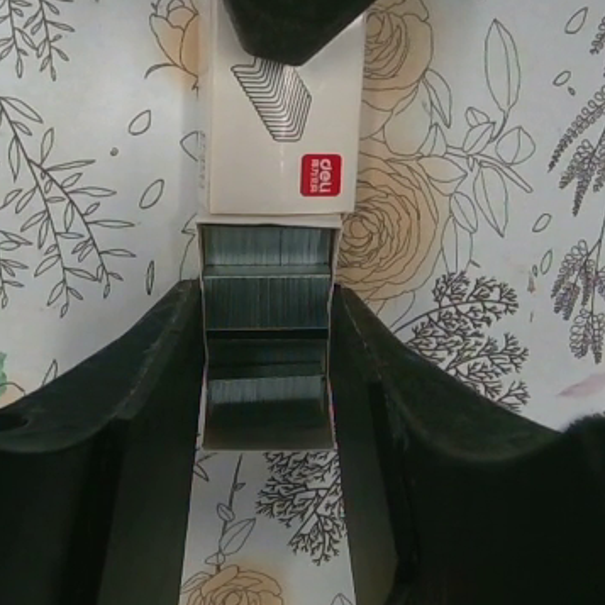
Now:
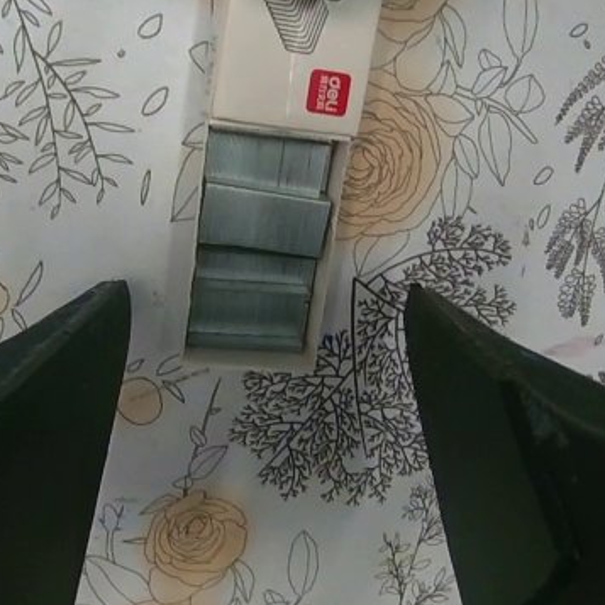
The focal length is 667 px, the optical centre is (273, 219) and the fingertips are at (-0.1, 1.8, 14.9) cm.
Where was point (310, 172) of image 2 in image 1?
[310, 253]
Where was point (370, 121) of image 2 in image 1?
[364, 189]
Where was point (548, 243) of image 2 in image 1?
[553, 287]
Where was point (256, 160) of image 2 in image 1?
[254, 248]
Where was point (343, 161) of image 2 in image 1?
[341, 236]
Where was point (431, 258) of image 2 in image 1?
[439, 315]
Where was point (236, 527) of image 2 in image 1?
[272, 597]
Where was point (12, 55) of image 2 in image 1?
[8, 165]
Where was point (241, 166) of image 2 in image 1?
[239, 256]
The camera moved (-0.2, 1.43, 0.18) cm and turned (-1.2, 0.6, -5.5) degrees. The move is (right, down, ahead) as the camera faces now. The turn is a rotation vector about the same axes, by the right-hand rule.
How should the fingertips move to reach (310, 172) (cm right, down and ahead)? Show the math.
Match in image 1: (310, 253)
Lens distortion: small
Corrected for the turn = (310, 253) rotated by (1.2, -0.6, 5.5) degrees = (300, 242)
Shift in y = 242 - 172 = 70 px
Pixels from centre = 242 - 219 = 23 px
Depth = (focal length * move down - pixels from centre * move ahead) / shift = (667 * 1.43 - 23 * 0.18) / 70 = (953.81 - 4.14) / 70 = 949.67 / 70 = 13.6 cm
Right of the camera = (x - centre x) * depth / focal length = (310 - 273) * 13.6 / 667 = 0.8 cm
Down from the camera = (y - centre y) * depth / focal length = (172 - 219) * 13.6 / 667 = -1.0 cm
From the fingertips = (right, down, depth) - fingertips = (0.8, -1.0, 13.6) - (-0.1, 1.8, 14.9) = (0.9, -2.8, -1.3) cm
Is that point where the fingertips would close? no
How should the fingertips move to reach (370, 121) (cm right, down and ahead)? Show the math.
Match in image 1: (364, 189)
Lens distortion: small
Corrected for the turn = (364, 189) rotated by (1.2, -0.6, 5.5) degrees = (360, 184)
Shift in y = 184 - 121 = 63 px
Pixels from centre = 184 - 219 = -35 px
Depth = (focal length * move down - pixels from centre * move ahead) / shift = (667 * 1.43 - (-35) * 0.18) / 63 = (953.81 - (-6.3)) / 63 = 960.11 / 63 = 15.2 cm
Right of the camera = (x - centre x) * depth / focal length = (370 - 273) * 15.2 / 667 = 2.2 cm
Down from the camera = (y - centre y) * depth / focal length = (121 - 219) * 15.2 / 667 = -2.2 cm
From the fingertips = (right, down, depth) - fingertips = (2.2, -2.2, 15.2) - (-0.1, 1.8, 14.9) = (2.3, -4.0, 0.3) cm
Is that point where the fingertips would close? no
